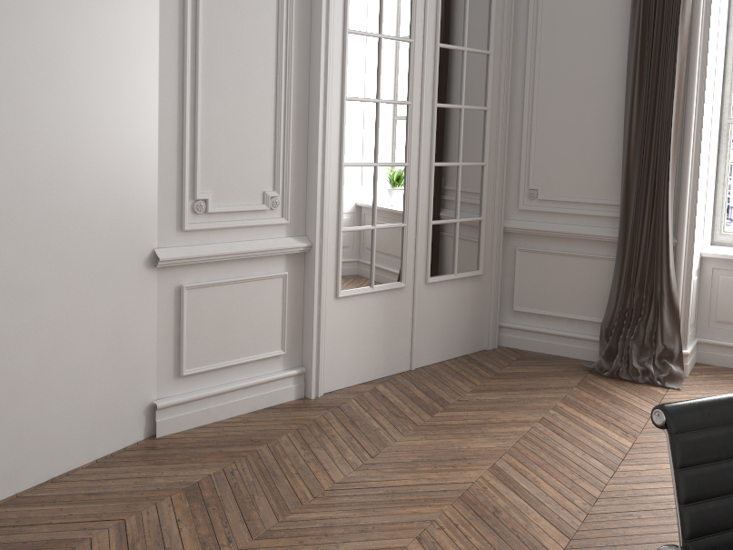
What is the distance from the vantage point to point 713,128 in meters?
4.78

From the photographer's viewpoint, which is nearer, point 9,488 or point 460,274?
point 9,488

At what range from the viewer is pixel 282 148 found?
3811mm

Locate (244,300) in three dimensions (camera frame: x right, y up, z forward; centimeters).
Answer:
(-57, -12, 378)

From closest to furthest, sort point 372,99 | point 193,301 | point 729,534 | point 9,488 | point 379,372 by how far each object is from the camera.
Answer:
point 729,534 < point 9,488 < point 193,301 < point 372,99 < point 379,372

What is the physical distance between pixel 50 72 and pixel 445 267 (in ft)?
8.45

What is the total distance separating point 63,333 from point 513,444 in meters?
1.94

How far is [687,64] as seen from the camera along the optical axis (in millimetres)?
4438

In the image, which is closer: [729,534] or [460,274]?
[729,534]

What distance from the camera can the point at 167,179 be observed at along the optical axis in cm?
340

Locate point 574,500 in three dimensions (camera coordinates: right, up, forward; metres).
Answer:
(0.77, -0.83, 3.07)

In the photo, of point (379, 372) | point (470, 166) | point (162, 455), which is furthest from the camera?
point (470, 166)

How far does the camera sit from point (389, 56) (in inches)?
163

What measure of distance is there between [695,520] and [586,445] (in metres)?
2.43

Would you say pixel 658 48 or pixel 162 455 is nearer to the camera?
pixel 162 455

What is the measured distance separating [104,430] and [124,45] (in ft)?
5.07

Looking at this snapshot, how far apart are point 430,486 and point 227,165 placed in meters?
1.63

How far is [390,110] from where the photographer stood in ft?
13.8

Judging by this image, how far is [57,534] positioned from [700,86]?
3.86m

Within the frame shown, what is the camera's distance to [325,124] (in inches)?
153

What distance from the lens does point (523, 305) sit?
16.8ft

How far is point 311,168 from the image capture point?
3.91 meters

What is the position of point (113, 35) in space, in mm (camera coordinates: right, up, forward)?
(-983, 931, 3055)
